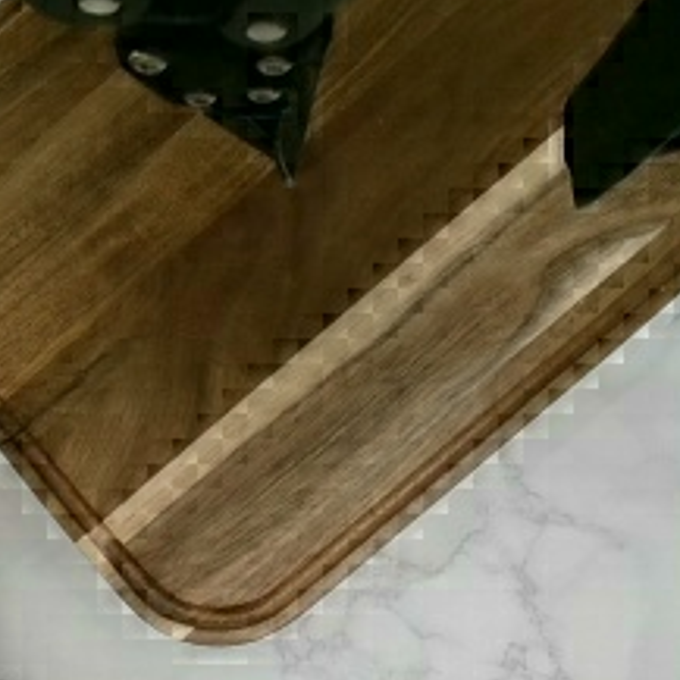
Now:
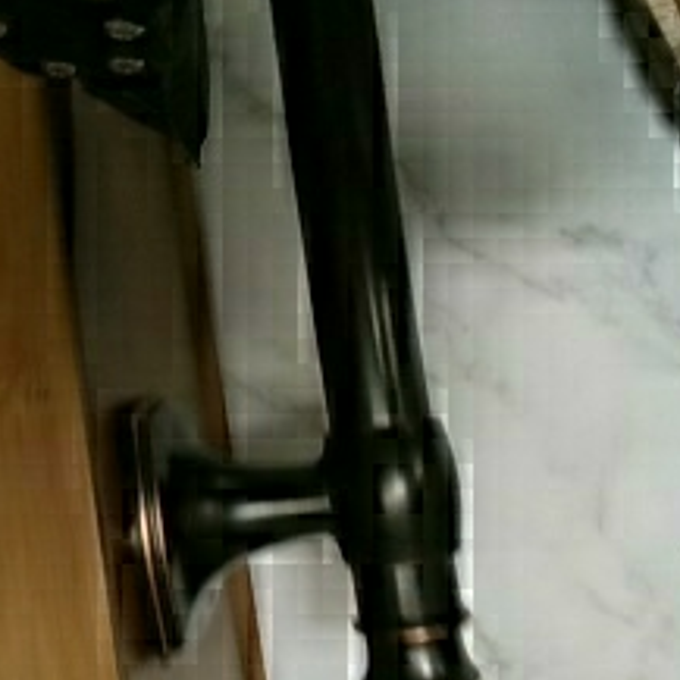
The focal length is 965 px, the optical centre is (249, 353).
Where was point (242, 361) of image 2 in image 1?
out of view
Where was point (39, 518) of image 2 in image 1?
out of view
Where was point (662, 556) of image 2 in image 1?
out of view
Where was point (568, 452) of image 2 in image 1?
out of view
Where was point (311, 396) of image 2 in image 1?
out of view
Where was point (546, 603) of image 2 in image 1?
out of view
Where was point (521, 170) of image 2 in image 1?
[73, 665]
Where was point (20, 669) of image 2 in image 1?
out of view
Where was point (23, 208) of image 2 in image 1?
out of view
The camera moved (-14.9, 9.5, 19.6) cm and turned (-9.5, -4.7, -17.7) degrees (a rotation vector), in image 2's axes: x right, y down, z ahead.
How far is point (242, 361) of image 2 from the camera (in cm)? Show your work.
In image 1: out of view, so can't triangulate
Estimated depth ≈ 28.5 cm
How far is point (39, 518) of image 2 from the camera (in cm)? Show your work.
In image 1: out of view, so can't triangulate
Estimated depth ≈ 16.1 cm
